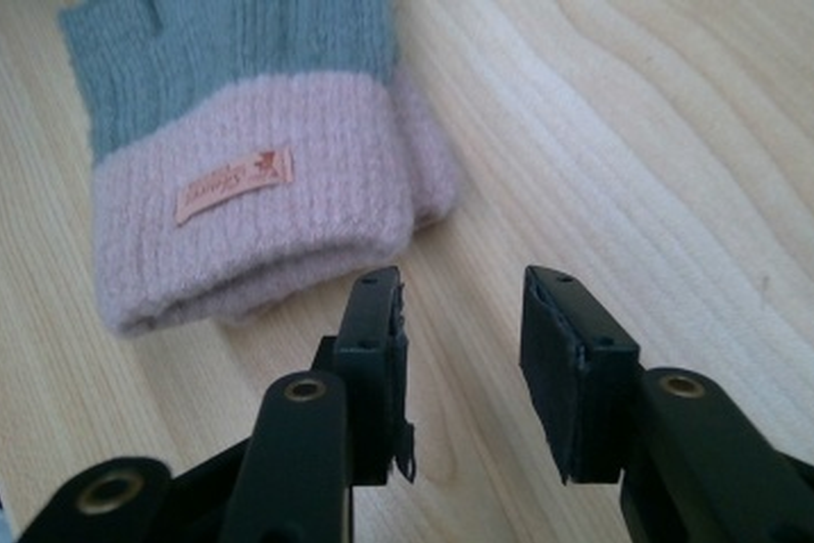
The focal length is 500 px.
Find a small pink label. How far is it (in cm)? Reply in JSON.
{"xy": [258, 171], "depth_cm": 12.0}
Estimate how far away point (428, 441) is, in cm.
13.6
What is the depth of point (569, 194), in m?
0.148
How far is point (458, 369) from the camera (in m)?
0.140
